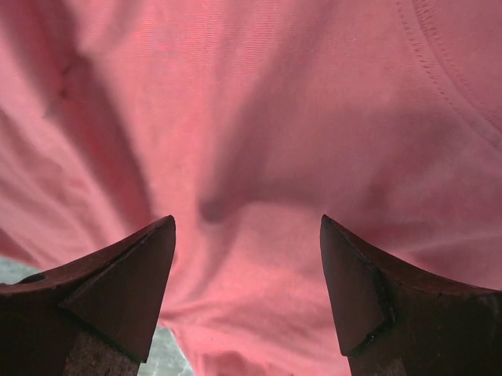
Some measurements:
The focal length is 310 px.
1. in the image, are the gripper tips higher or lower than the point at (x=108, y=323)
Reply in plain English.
The gripper tips are higher in the image.
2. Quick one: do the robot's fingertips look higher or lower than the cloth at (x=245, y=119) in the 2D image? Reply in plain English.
In the 2D image, the robot's fingertips appear lower than the cloth at (x=245, y=119).
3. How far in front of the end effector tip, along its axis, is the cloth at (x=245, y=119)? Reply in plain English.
The remaining forward travel before the fingers are even with the cloth at (x=245, y=119) is 0.031m.
